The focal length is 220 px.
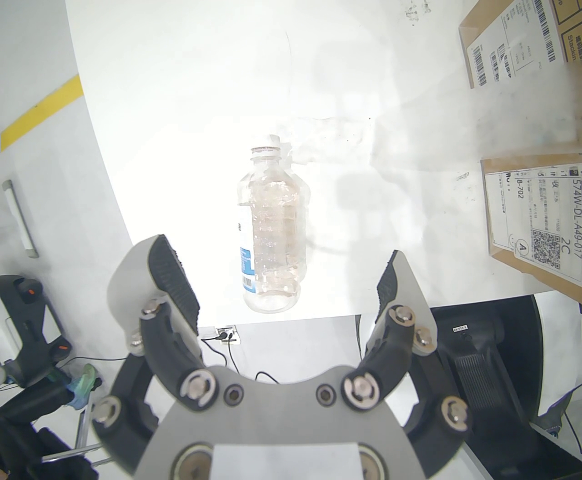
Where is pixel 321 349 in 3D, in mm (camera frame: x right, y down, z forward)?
(174, 496, 990)

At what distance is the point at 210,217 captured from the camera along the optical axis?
28.6 centimetres

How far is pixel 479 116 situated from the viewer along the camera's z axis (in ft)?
0.65

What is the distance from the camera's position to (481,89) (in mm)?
180

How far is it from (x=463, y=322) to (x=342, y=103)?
728 millimetres

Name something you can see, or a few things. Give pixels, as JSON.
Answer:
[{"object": "clear plastic bottle", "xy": [272, 227]}]

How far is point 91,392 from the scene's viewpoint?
140.6 cm

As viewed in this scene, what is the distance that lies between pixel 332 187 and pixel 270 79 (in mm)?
135

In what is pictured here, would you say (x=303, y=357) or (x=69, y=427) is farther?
(x=69, y=427)

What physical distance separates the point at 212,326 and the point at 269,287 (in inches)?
6.31

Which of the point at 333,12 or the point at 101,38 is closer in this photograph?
the point at 333,12

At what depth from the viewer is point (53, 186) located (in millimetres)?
1061

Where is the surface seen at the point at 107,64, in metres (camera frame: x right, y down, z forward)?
(-0.228, -0.229, 0.256)

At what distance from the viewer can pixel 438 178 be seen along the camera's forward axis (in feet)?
0.74

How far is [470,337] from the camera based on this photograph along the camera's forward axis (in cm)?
60.4

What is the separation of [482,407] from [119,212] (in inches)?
60.21

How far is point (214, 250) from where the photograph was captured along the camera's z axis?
0.30 m
